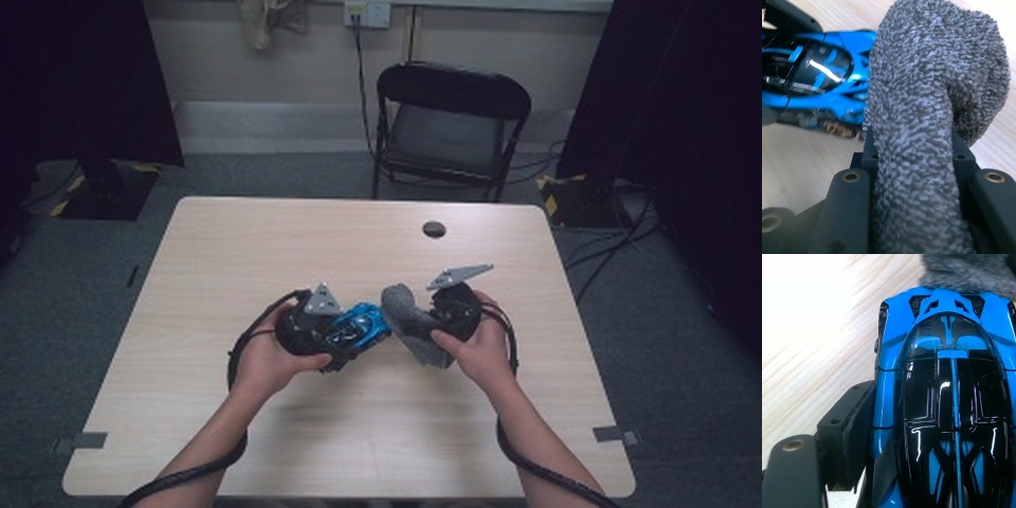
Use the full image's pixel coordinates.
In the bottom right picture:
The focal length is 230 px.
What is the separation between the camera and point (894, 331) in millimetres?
97

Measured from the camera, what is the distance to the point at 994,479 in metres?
0.064

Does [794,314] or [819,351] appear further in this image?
[794,314]

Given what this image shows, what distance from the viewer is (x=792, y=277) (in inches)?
10.29

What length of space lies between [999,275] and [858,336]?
0.427 ft

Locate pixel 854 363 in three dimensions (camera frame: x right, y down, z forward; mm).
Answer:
(-27, -15, 198)

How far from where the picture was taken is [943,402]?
0.244 ft

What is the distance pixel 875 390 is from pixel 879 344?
0.066 ft

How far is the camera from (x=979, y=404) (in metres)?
0.073

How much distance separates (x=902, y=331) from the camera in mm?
97

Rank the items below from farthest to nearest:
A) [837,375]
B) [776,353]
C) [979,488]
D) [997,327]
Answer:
[776,353], [837,375], [997,327], [979,488]

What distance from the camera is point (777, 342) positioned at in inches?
8.72

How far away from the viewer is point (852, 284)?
246mm

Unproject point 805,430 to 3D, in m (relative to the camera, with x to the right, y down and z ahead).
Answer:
(-0.059, 0.036, 0.177)

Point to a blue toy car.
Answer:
(949, 385)

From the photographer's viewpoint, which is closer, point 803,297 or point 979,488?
point 979,488

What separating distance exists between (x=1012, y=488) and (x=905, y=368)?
5.3cm
